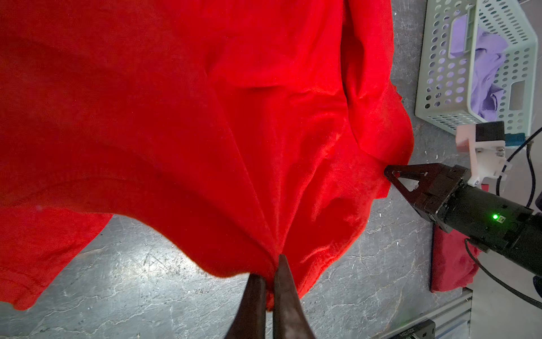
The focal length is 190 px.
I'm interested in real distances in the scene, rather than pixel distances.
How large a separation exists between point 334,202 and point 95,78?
274 millimetres

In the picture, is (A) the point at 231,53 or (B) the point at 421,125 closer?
(A) the point at 231,53

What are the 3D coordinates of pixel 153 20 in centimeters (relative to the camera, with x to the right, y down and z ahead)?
(-9.4, -10.7, 15.2)

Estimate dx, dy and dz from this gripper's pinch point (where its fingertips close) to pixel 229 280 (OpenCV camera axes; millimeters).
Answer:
(-47, 77, 127)

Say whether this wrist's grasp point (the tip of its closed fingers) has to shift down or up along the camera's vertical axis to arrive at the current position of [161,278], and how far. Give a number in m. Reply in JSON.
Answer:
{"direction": "down", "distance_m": 0.058}

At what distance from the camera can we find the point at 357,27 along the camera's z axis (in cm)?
22.8

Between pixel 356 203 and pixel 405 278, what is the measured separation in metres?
0.231

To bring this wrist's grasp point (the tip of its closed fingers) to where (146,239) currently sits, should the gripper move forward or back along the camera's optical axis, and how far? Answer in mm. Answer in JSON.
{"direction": "forward", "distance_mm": 90}

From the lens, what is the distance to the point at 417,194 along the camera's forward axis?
257 mm

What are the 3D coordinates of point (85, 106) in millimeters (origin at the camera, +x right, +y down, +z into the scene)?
(-127, -36, 130)

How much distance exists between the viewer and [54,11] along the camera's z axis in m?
0.128

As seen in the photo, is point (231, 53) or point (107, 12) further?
point (231, 53)

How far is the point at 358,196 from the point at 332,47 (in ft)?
0.646

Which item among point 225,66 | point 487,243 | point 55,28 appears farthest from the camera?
point 487,243

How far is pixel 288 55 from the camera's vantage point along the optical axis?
214 millimetres

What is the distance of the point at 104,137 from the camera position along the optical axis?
0.435 ft

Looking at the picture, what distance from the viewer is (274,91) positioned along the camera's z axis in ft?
0.714

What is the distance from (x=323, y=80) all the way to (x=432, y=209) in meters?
0.205

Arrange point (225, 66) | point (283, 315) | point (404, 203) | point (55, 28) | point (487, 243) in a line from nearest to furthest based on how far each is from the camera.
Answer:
point (283, 315) < point (55, 28) < point (225, 66) < point (487, 243) < point (404, 203)

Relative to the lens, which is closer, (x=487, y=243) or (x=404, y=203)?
(x=487, y=243)

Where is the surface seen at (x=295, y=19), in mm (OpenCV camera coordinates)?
(27, -149, 211)

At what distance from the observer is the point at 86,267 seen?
16.4 centimetres

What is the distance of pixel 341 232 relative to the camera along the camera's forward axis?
0.256 metres

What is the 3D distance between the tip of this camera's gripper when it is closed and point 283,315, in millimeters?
32

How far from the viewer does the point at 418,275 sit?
0.396 m

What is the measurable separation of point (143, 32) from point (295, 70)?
0.489ft

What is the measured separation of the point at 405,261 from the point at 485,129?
0.256 m
